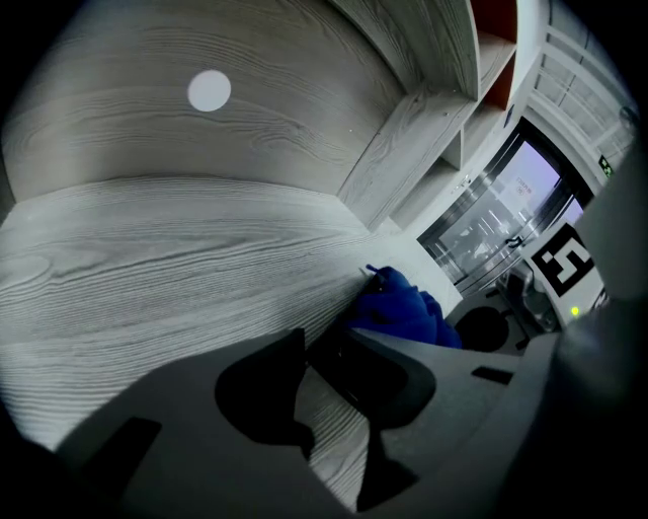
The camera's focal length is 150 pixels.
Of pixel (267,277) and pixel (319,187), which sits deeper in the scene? Pixel (319,187)
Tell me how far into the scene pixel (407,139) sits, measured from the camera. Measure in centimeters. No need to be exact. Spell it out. Twenty-two centimetres
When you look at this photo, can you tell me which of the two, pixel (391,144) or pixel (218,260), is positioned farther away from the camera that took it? Pixel (391,144)
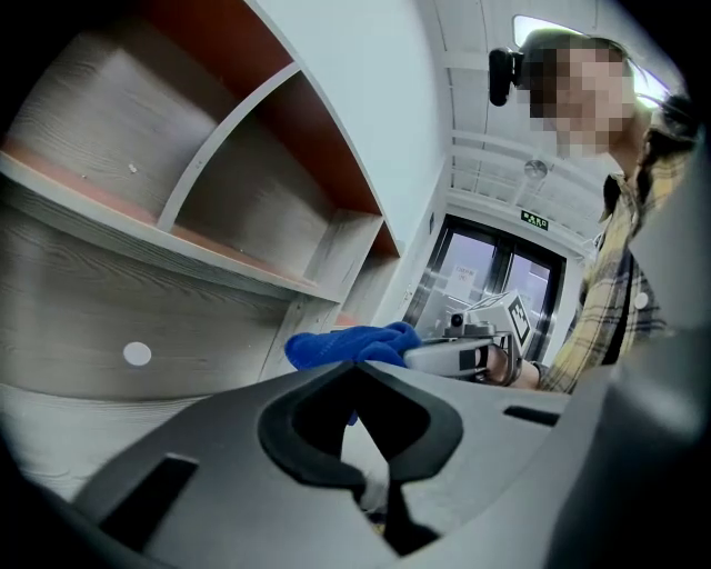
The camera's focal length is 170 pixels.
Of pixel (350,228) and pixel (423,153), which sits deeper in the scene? Pixel (423,153)
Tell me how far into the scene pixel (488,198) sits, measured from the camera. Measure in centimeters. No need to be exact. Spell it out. One hundred sixty-five centimetres
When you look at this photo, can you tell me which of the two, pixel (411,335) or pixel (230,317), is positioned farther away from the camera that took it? Pixel (230,317)
